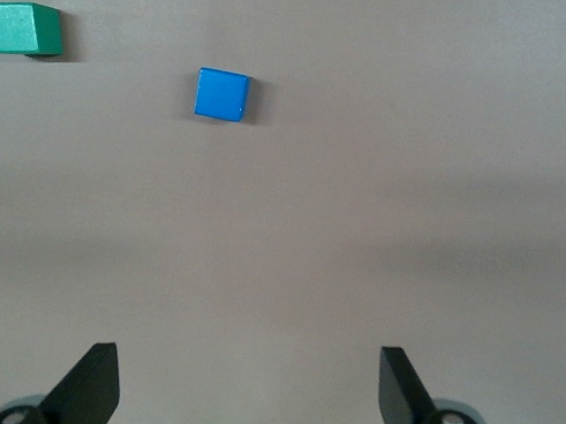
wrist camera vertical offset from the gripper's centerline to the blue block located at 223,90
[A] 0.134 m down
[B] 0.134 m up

[B]

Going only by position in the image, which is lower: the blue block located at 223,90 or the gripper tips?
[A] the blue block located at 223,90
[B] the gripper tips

[B]

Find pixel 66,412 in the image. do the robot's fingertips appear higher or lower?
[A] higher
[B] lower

[A]

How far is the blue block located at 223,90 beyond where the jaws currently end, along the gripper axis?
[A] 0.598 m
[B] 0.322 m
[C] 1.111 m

[B]

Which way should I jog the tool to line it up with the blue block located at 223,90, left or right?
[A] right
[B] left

[B]

